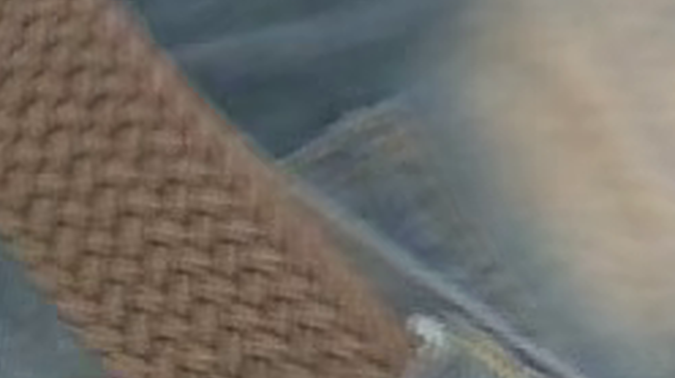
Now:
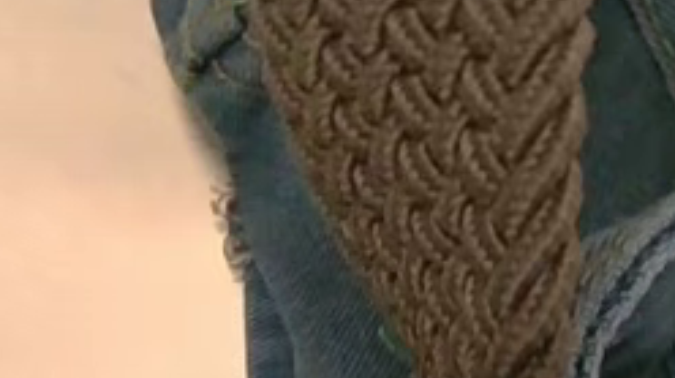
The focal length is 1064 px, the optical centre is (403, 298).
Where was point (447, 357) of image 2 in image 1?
moved
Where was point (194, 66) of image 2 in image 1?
out of view
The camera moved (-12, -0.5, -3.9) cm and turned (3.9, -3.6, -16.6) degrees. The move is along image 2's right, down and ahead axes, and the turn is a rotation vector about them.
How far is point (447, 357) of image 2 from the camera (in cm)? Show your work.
Match in image 1: it moved, so can't triangulate
Depth ≈ 8.3 cm
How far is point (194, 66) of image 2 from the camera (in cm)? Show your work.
Match in image 1: out of view, so can't triangulate
Depth ≈ 16.5 cm
